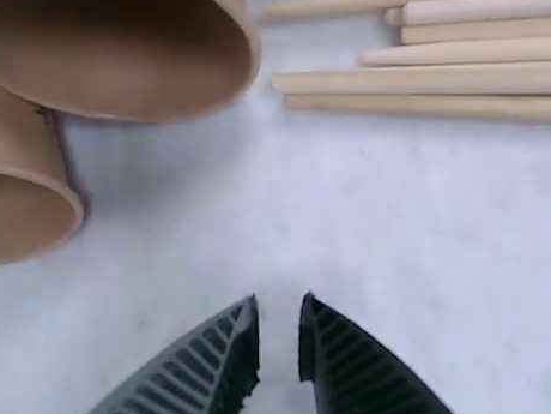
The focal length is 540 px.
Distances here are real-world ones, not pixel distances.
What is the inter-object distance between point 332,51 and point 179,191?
0.06m

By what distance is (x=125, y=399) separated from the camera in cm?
9.7

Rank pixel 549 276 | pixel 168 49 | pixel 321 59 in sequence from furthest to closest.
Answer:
pixel 168 49 → pixel 321 59 → pixel 549 276

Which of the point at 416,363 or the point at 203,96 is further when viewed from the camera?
the point at 203,96

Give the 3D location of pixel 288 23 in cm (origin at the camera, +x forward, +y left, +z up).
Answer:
(16.0, -0.4, 5.4)

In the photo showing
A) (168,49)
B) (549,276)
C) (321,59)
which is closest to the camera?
(549,276)

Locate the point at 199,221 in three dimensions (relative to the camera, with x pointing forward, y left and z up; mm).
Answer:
(165, 23, -4)

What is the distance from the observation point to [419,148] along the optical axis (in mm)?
140

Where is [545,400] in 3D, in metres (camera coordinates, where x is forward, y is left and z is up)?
(0.120, -0.061, -0.044)

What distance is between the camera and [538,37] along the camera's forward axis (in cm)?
12.7

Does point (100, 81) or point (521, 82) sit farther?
point (100, 81)

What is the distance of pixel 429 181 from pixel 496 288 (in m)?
0.03

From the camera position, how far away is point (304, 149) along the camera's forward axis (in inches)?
6.04

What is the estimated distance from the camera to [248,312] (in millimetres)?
125

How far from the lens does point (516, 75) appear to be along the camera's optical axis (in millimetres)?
126

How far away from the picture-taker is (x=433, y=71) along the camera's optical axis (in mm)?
134

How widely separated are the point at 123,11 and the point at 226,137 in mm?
55

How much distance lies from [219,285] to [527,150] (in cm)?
9.1

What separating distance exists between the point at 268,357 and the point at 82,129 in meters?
0.10

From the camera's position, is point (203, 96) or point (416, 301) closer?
point (416, 301)

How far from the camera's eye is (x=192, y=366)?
0.11m

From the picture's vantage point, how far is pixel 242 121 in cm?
16.3

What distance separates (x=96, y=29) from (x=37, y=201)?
0.06m
